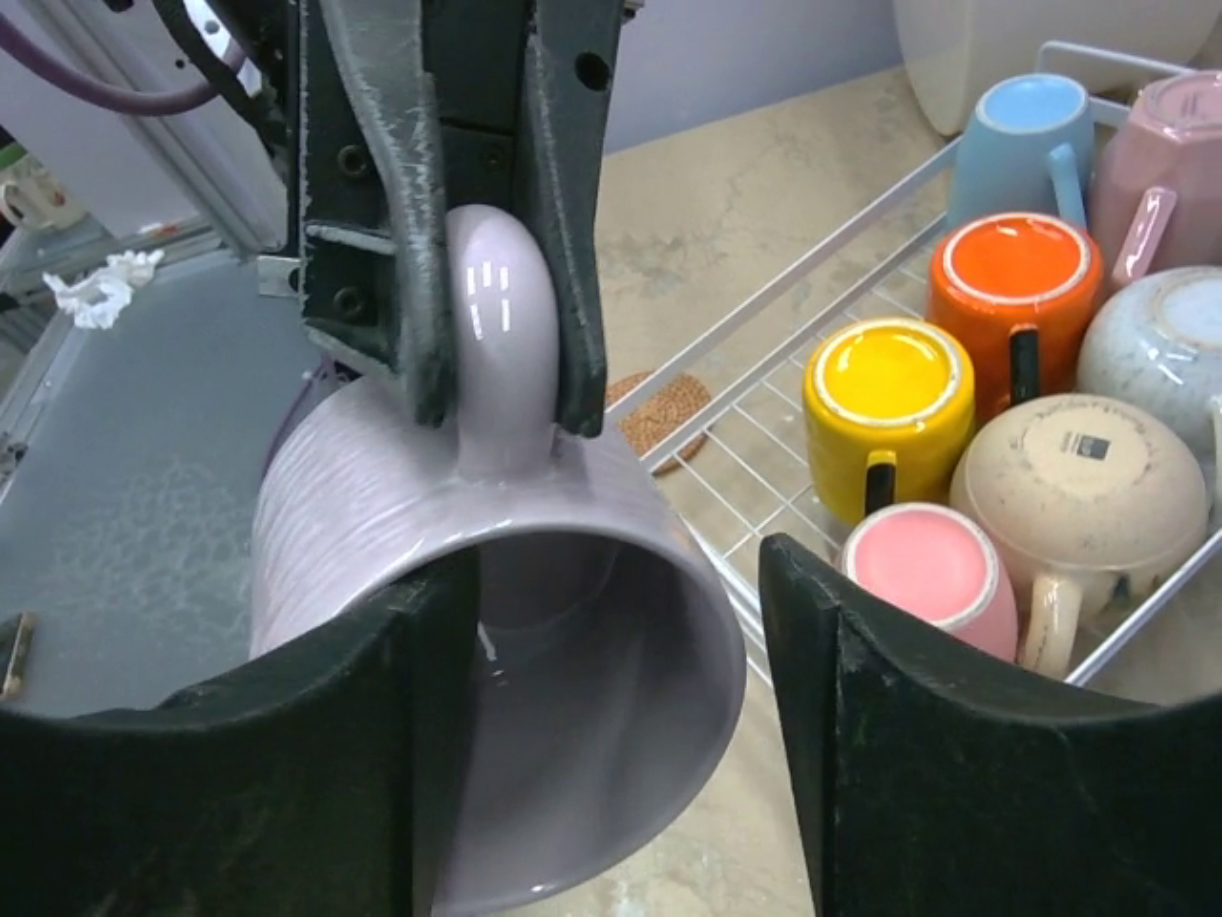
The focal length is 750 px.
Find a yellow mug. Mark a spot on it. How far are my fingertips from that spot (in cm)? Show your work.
Where the fingertips would meet: pixel (618, 548), depth ≈ 15.0 cm
Yellow mug: pixel (888, 386), depth ≈ 36.9 cm
Forward = object depth − fingertip depth = 36.9 − 15.0 = 21.9 cm
Right of the fingertips ≈ 13.2 cm
Down from the fingertips ≈ -5.6 cm
Distance = √(forward² + right² + down²) = √(21.9² + 13.2² + (-5.6)²) = 26.2 cm
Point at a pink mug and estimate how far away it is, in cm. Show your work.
Location: (919, 554)
Edges: (859, 524), (1014, 603)
Span in pixels = √((1014 − 859)² + (603 − 524)²) = 174 px
Real span ≈ 6.5 cm
Distance from the camera = focal length × real span / span in pixels = 750 × 6.5 / 174 = 28.0 cm
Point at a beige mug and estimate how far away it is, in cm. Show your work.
Location: (1083, 488)
Edges: (983, 428), (1141, 594)
Span in pixels = √((1141 − 983)² + (594 − 428)²) = 229 px
Real span ≈ 9.3 cm
Distance from the camera = focal length × real span / span in pixels = 750 × 9.3 / 229 = 30.5 cm
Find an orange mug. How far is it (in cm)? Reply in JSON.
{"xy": [1016, 277], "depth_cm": 38.3}
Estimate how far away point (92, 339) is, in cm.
90.2
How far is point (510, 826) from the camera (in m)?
0.16
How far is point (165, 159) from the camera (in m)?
0.81
